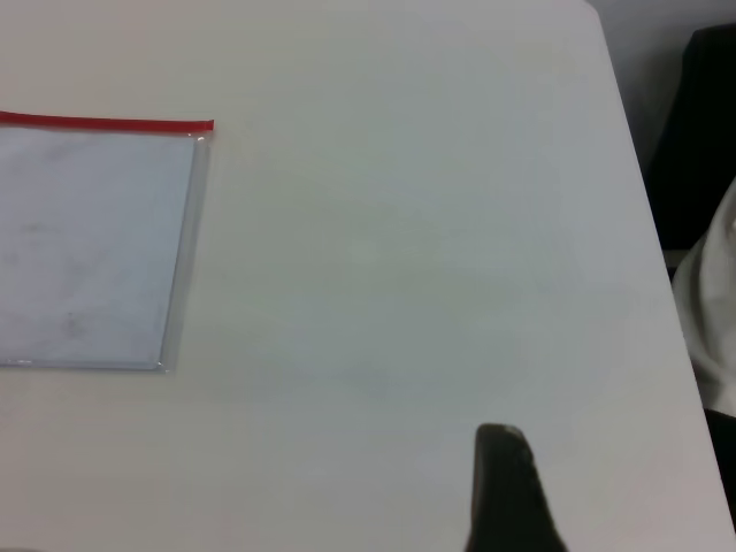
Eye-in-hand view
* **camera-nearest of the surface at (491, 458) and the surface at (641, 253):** The surface at (491, 458)
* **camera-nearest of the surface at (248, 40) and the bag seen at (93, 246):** The bag seen at (93, 246)
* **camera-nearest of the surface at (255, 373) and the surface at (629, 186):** The surface at (255, 373)
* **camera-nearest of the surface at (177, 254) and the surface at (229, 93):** The surface at (177, 254)
